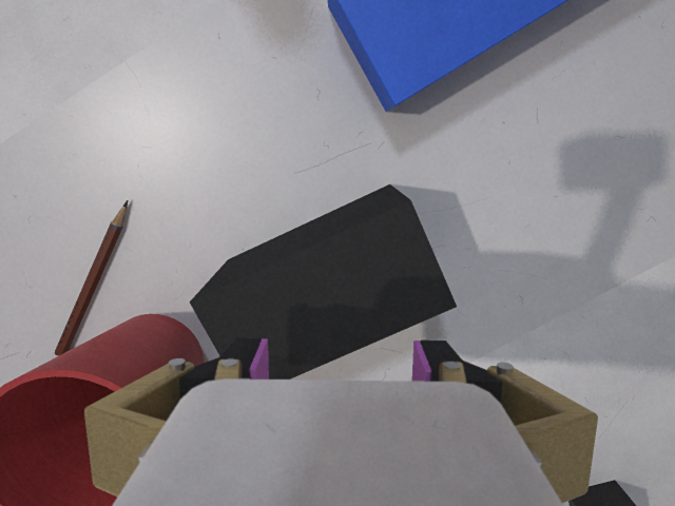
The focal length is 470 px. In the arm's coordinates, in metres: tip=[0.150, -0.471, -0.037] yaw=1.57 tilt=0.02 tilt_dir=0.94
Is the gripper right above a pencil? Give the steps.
Pencil: pixel (91, 283)
Going straight down, the gripper lands at: (339, 320)
Error right in the image ~ -0.142 m
Error up in the image ~ -0.004 m
Image right, in the arm's axes = (cos(yaw), sin(yaw)) = (cos(1.57), sin(1.57)) = (0.001, 1.000)
Image up, in the arm's axes = (-sin(yaw), cos(yaw)) = (-1.000, 0.001)
Move = error right * image right + error up * image up = -0.142 * (0.001, 1.000) + (-0.004) * (-1.000, 0.001) = (0.004, -0.142) m
New position = tip + move = (0.150, -0.471) + (0.004, -0.142) = (0.154, -0.613) m
Length of the move = sqrt(0.004**2 + (-0.142)**2) = 0.142 m
Lined up (within 0.02 m)? 0.142 >= 0.02, so no
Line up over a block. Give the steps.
Block: pixel (328, 286)
Going straight down, the gripper lands at: (339, 320)
Error right in the image ~ -0.005 m
Error up in the image ~ 0.016 m
Image right, in the arm's axes = (cos(yaw), sin(yaw)) = (cos(1.57), sin(1.57)) = (0.001, 1.000)
Image up, in the arm's axes = (-sin(yaw), cos(yaw)) = (-1.000, 0.001)
Move = error right * image right + error up * image up = -0.005 * (0.001, 1.000) + 0.016 * (-1.000, 0.001) = (-0.016, -0.005) m
New position = tip + move = (0.150, -0.471) + (-0.016, -0.005) = (0.134, -0.476) m
Length of the move = sqrt((-0.016)**2 + (-0.005)**2) = 0.017 m
Lined up to begin with (within 0.02 m)? 0.017 < 0.02, so yes
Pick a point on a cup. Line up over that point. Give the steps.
Cup: pixel (58, 405)
Going straight down, the gripper lands at: (339, 320)
Error right in the image ~ -0.143 m
Error up in the image ~ -0.057 m
Image right, in the arm's axes = (cos(yaw), sin(yaw)) = (cos(1.57), sin(1.57)) = (0.001, 1.000)
Image up, in the arm's axes = (-sin(yaw), cos(yaw)) = (-1.000, 0.001)
Move = error right * image right + error up * image up = -0.143 * (0.001, 1.000) + (-0.057) * (-1.000, 0.001) = (0.057, -0.143) m
New position = tip + move = (0.150, -0.471) + (0.057, -0.143) = (0.207, -0.614) m
Length of the move = sqrt(0.057**2 + (-0.143)**2) = 0.154 m
Lined up to begin with (within 0.02 m)? 0.154 >= 0.02, so no
